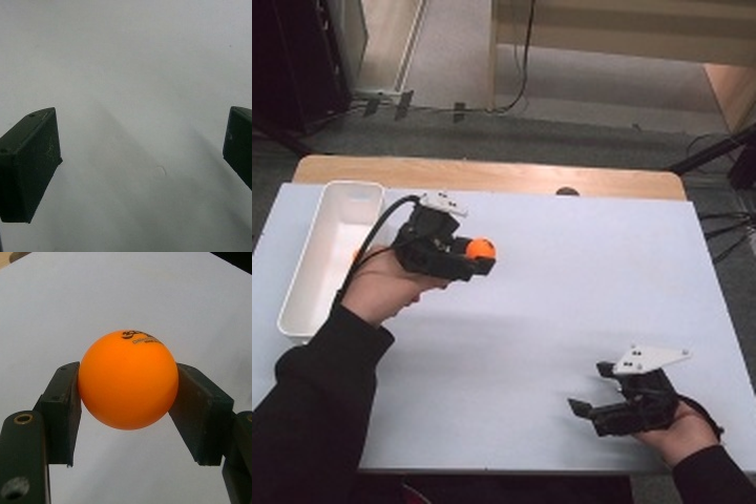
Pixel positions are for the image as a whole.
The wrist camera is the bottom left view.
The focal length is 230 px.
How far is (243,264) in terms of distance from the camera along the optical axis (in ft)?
1.568

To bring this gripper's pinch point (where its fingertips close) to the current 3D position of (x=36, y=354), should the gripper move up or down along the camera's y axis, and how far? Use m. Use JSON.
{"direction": "up", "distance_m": 0.029}

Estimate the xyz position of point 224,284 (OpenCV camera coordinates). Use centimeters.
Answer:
(16.0, -15.4, 39.3)

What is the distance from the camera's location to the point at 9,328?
0.261 metres

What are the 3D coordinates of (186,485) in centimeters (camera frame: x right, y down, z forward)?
(5.8, 10.4, 22.7)

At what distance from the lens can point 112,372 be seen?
8.4 centimetres

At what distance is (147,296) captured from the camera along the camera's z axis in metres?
0.341

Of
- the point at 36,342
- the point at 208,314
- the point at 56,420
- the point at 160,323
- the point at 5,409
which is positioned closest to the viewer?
the point at 56,420

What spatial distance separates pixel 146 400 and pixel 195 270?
0.380 meters

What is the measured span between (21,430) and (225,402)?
6.3cm

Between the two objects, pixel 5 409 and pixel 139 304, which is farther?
pixel 139 304

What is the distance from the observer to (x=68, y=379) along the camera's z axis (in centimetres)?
8.9

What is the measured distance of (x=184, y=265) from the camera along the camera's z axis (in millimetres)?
396

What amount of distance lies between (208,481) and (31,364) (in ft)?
0.726

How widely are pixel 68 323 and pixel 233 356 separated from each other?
0.736 feet

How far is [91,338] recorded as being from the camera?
28.2 cm

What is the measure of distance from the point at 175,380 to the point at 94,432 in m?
0.155

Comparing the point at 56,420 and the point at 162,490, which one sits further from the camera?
the point at 162,490

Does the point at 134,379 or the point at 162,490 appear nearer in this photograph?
the point at 134,379

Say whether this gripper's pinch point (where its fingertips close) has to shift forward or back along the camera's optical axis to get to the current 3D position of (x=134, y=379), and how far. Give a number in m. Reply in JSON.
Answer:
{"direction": "back", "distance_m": 0.029}

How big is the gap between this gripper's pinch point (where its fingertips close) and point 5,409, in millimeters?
161

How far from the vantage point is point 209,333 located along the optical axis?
1.095ft

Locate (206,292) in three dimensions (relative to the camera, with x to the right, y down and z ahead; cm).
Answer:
(12.5, -13.5, 37.4)

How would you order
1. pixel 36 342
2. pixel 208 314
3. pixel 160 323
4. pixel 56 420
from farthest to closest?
pixel 208 314 > pixel 160 323 > pixel 36 342 > pixel 56 420

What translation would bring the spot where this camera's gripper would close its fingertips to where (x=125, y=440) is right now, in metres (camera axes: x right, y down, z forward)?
(0.001, 0.061, 0.120)

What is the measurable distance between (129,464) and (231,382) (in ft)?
0.556

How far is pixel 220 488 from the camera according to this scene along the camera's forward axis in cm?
23.3
